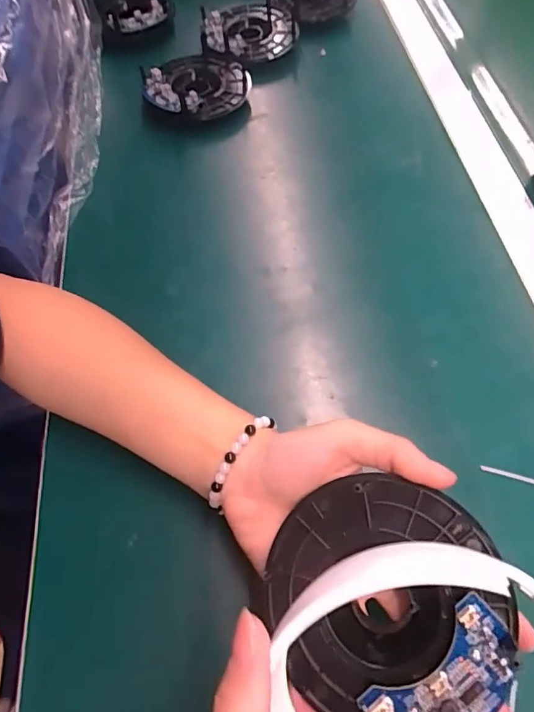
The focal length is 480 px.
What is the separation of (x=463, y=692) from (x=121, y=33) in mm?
612

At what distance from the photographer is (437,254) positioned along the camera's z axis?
36.6cm

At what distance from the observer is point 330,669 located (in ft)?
0.684

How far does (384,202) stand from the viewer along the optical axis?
402 mm

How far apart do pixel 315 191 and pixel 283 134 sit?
0.086m

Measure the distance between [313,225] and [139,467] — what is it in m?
0.235

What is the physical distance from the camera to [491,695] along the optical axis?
0.184 meters

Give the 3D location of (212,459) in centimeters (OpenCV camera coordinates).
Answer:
(-2.8, 5.2, 24.8)

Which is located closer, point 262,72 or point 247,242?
point 247,242

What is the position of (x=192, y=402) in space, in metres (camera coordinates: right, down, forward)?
(-0.041, 0.025, 0.263)

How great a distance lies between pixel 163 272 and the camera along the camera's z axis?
36.8 cm

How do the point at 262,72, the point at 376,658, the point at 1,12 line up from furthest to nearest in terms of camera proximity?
the point at 262,72
the point at 1,12
the point at 376,658

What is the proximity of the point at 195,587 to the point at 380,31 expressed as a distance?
0.568m

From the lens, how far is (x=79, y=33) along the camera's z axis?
17.80 inches

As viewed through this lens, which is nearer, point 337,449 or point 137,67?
point 337,449

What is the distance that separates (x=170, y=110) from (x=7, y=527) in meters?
0.499

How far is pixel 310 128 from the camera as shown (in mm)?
454

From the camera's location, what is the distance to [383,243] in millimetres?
371

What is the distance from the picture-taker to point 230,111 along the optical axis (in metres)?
0.440

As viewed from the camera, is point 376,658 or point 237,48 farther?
point 237,48

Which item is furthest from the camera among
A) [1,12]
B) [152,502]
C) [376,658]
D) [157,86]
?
[157,86]

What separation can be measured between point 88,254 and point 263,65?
27.3 centimetres

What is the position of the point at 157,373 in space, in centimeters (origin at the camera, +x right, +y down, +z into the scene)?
(-6.3, 0.9, 27.5)
